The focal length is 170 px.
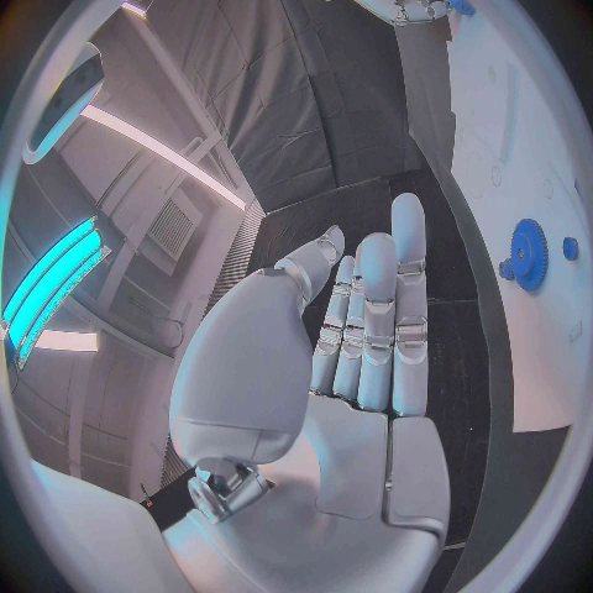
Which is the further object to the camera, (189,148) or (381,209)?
(189,148)

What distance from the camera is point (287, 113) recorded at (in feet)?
2.76

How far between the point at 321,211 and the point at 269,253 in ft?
1.46

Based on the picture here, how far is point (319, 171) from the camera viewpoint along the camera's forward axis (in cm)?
111.0

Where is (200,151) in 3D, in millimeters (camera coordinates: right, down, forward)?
(-1298, -1549, 1652)

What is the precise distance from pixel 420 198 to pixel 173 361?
213.6 centimetres

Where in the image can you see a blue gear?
(529,255)

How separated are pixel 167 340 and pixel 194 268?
0.67 metres

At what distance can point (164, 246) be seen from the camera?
138.1 cm

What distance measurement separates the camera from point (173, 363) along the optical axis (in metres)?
1.24

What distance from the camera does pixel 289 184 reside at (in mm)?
1260

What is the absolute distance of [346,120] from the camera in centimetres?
78.8

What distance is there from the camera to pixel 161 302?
1334 millimetres

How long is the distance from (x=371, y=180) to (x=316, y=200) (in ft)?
1.40

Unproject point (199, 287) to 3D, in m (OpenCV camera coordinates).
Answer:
(-1.035, -0.093, 1.552)

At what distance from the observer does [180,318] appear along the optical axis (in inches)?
53.60

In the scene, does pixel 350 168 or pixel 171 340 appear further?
pixel 171 340
